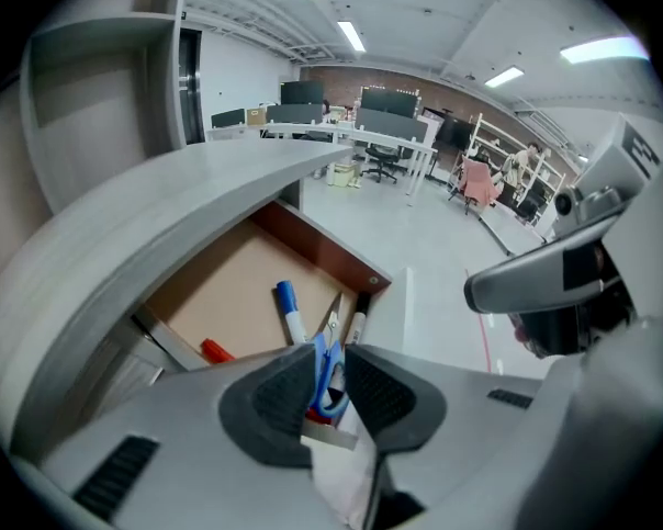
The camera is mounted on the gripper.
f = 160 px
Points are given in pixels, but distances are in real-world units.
Q1. Report the point-to-point distance between the point at 449,257 and the point at 417,372.
A1. About 1.4 m.

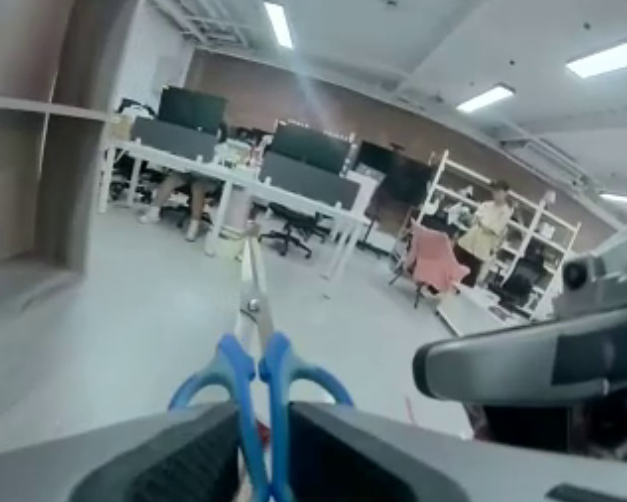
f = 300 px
Q2. Report the point-to-point distance between the point at 114,135 and the point at 344,153.
A2. About 1.7 m.

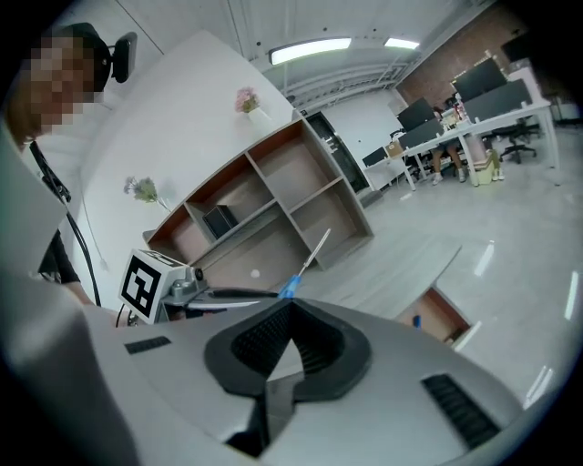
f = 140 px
Q3. Report the point-to-point distance between the point at 371,126 and the point at 349,154.
A3. About 0.9 m.

